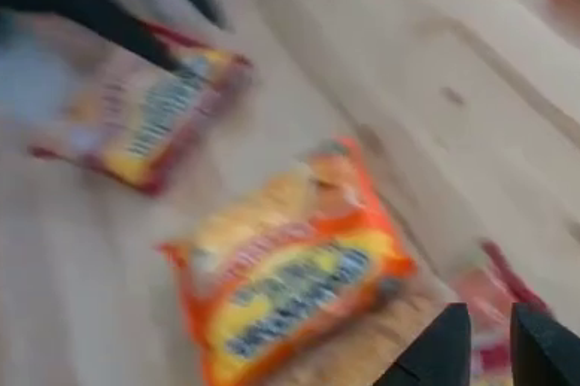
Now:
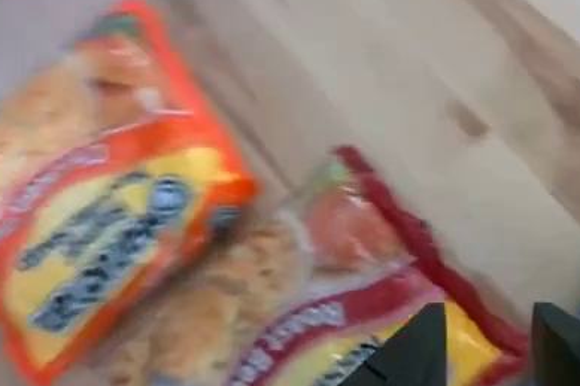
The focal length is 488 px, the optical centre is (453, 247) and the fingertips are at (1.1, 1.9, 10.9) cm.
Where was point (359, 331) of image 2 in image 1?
[489, 377]
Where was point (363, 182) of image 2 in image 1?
[499, 268]
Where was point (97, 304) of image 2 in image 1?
[279, 339]
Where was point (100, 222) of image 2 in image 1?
[299, 276]
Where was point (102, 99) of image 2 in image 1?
[317, 193]
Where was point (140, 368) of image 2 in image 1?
out of view
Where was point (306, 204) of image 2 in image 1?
[456, 278]
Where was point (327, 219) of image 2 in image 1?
[471, 290]
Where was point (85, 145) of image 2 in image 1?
[299, 223]
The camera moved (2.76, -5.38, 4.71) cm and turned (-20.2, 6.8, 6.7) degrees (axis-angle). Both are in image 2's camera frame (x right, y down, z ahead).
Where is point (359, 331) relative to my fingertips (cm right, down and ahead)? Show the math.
Match in image 1: (489, 377)
Lens distortion: small
Without the rotation = (489, 377) rotated by (20.2, -6.8, -6.7) degrees = (435, 200)
Shift in y = 200 - 331 = -131 px
Pixels from centre = 200 - 247 = -47 px
Depth = (focal length × move down - pixels from centre × move ahead) / shift = (488 × (-5.38) - (-47) × 4.71) / (-131) = (-2625.44 - (-221.37)) / (-131) = -2404.07 / (-131) = 18.4 cm
Right of the camera = (x - centre x) × depth / focal length = (359 - 453) × 18.4 / 488 = -3.5 cm
Down from the camera = (y - centre y) × depth / focal length = (331 - 247) × 18.4 / 488 = 3.2 cm
Offset = (right, down, depth) - fingertips = (-3.5, 3.2, 18.4) - (1.1, 1.9, 10.9) = (-4.6, 1.3, 7.5) cm
Between the fingers? no
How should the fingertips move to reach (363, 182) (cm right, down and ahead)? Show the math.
Match in image 1: (499, 268)
Lens distortion: small
Without the rotation = (499, 268) rotated by (20.2, -6.8, -6.7) degrees = (433, 89)
Shift in y = 89 - 182 = -93 px
Pixels from centre = 89 - 247 = -158 px
Depth = (focal length × move down - pixels from centre × move ahead) / shift = (488 × (-5.38) - (-158) × 4.71) / (-93) = (-2625.44 - (-744.18)) / (-93) = -1881.26 / (-93) = 20.2 cm
Right of the camera = (x - centre x) × depth / focal length = (363 - 453) × 20.2 / 488 = -3.7 cm
Down from the camera = (y - centre y) × depth / focal length = (182 - 247) × 20.2 / 488 = -2.7 cm
Offset = (right, down, depth) - fingertips = (-3.7, -2.7, 20.2) - (1.1, 1.9, 10.9) = (-4.8, -4.6, 9.3) cm
Between the fingers? no
